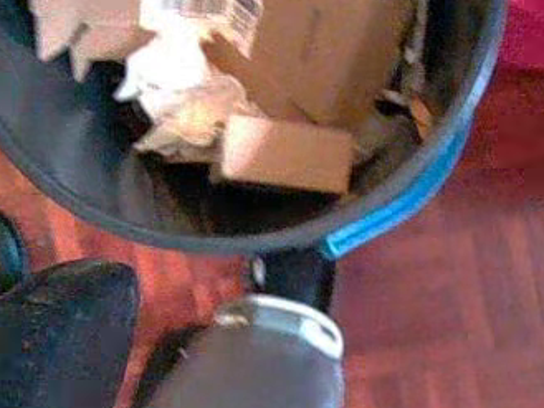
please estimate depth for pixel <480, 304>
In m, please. approximately 0.616 meters
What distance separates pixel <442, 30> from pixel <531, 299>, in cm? approximately 30.2 centimeters
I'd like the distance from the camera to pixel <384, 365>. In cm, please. approximately 63.0 centimeters
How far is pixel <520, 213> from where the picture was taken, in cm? approximately 61.2 centimeters
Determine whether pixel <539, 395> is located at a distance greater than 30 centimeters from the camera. yes
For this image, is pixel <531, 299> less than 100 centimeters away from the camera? yes
